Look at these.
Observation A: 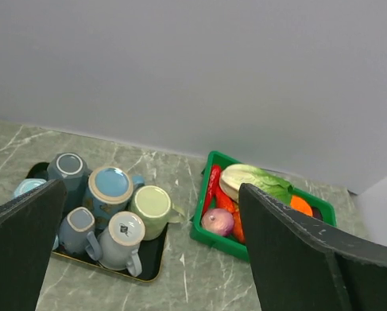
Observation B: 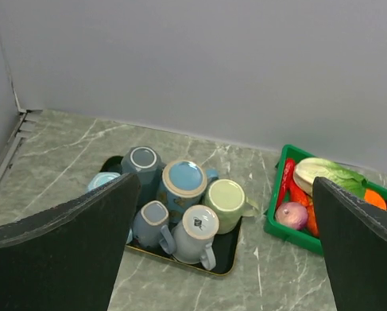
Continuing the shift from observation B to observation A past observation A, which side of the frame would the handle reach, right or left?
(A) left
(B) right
A

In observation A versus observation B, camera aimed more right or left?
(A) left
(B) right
B

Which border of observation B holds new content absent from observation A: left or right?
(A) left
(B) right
A

